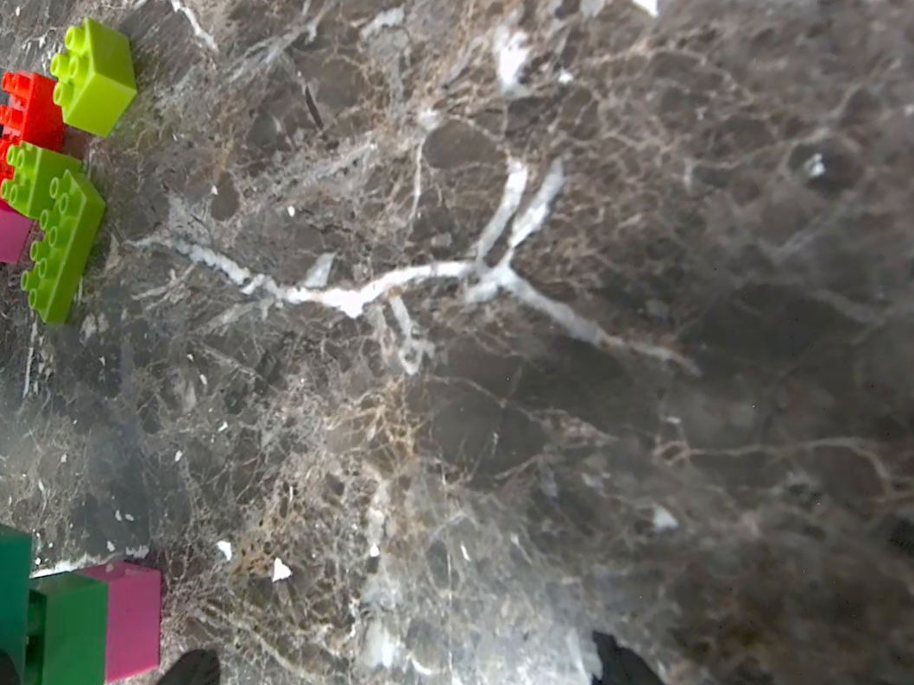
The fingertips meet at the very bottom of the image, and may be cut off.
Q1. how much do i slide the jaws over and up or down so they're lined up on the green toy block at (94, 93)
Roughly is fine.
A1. left: 5 inches and up: 3 inches

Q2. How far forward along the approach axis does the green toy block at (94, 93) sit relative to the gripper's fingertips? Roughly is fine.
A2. about 8 inches

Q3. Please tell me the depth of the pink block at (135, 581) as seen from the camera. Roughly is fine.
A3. about 8 inches

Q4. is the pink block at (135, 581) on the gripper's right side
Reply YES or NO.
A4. NO

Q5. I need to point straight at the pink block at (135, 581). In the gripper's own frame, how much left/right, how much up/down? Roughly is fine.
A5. left: 4 inches and down: 3 inches

